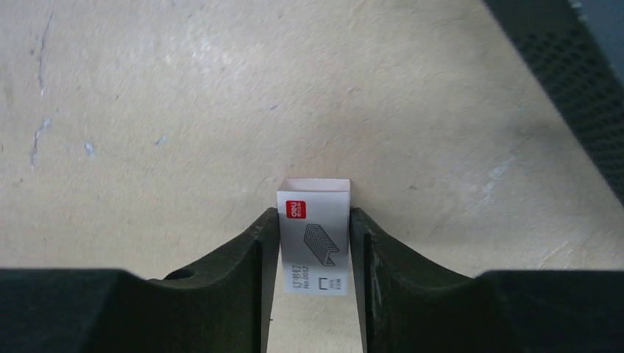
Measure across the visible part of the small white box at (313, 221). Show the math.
Real size ≈ 5.4 cm
Endpoints: (313, 179), (313, 293)
Apparent size = 293 − 179 = 114 px
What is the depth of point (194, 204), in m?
0.157
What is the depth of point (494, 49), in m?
0.121
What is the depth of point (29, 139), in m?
0.150
